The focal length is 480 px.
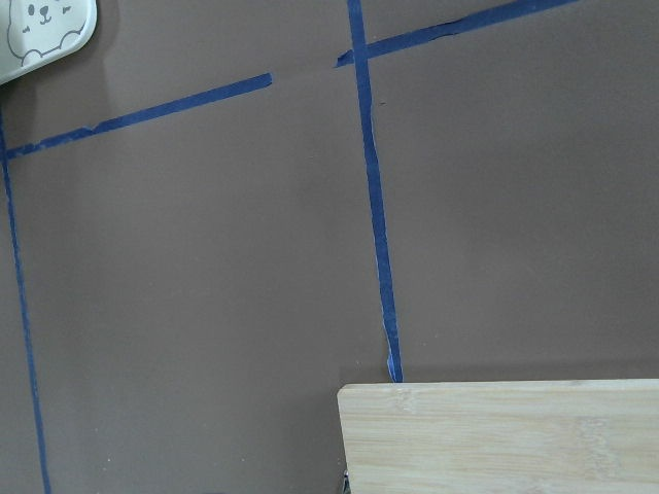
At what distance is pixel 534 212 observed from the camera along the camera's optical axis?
0.30 m

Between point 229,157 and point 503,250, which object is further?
point 229,157

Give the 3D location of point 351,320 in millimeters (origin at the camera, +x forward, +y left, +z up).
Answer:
(353, -15, -56)

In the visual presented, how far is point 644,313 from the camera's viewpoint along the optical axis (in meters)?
0.28

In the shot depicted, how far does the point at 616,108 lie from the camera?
27.8 cm

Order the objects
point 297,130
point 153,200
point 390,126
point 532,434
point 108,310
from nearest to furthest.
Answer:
point 532,434, point 390,126, point 297,130, point 153,200, point 108,310

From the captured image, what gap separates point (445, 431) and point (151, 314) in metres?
0.27

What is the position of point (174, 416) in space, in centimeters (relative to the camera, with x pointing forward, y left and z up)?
(42.6, 14.0, -15.3)

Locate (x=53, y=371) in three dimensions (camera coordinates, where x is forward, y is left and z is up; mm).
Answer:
(487, 284, -129)

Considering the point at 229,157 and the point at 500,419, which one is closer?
the point at 500,419

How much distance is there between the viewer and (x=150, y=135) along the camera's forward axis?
1.367 ft

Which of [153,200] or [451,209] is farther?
[153,200]

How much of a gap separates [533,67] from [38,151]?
0.46 meters

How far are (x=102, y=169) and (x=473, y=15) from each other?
34.2 cm

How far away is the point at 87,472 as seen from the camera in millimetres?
475

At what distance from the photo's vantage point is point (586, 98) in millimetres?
284

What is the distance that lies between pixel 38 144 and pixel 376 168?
355mm

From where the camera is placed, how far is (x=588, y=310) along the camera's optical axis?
0.29 metres

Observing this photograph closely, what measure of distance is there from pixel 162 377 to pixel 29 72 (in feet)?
1.08

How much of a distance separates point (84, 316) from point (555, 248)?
0.42 metres

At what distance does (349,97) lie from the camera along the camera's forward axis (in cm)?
34.3

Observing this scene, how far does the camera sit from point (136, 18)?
415 mm

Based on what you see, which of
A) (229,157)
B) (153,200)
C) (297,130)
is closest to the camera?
(297,130)
